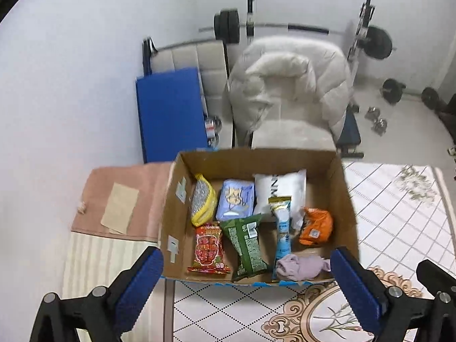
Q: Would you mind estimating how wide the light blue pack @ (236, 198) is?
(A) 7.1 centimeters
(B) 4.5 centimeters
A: A
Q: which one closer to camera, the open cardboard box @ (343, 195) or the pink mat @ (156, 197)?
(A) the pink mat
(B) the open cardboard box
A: B
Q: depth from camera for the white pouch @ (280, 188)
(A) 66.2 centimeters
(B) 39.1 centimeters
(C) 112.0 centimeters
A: B
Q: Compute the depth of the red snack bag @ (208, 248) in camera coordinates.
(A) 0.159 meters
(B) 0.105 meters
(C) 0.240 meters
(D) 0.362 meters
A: D
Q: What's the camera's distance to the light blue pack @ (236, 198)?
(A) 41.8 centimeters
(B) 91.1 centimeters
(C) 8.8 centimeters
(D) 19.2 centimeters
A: A
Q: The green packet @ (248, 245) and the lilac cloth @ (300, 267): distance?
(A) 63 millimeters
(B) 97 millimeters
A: B
